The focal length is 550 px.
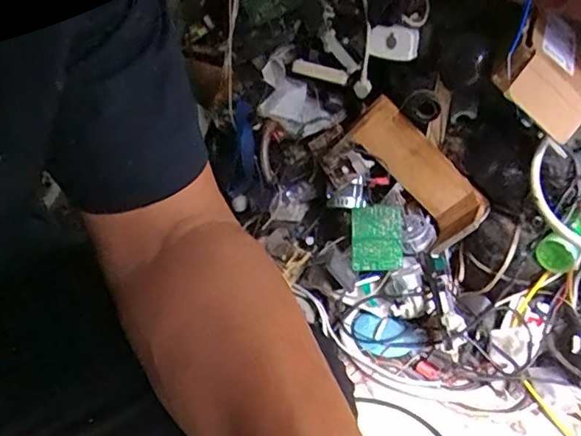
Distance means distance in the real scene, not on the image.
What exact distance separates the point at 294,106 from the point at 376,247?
1.032ft

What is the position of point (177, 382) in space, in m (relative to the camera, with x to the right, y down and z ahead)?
(-0.053, 0.078, 0.263)

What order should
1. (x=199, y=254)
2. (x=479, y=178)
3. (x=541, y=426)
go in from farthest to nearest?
(x=479, y=178), (x=541, y=426), (x=199, y=254)

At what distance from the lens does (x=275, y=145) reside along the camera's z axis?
110.2cm

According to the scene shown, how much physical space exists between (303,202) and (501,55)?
1.581ft

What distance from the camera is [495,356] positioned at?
3.220 ft

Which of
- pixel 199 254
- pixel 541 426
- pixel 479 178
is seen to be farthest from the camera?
pixel 479 178

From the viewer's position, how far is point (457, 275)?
1086mm

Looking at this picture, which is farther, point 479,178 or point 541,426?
point 479,178

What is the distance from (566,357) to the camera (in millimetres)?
952

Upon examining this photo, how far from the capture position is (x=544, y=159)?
95.1cm

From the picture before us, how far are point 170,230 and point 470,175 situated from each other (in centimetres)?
83.6

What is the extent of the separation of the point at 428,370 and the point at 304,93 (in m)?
0.570

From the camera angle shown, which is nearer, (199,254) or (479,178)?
(199,254)

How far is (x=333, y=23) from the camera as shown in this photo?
101.6cm

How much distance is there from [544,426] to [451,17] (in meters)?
0.749

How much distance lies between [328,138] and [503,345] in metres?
0.524

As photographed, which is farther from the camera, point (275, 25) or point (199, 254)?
point (275, 25)

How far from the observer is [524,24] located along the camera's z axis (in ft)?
2.822

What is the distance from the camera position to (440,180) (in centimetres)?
107.7

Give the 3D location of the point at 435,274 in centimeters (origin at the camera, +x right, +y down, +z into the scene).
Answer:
(27.2, 10.6, 101.7)

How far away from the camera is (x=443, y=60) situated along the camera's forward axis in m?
1.033

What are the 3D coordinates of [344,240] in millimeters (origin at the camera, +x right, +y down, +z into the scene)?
(106, 44, 1064)
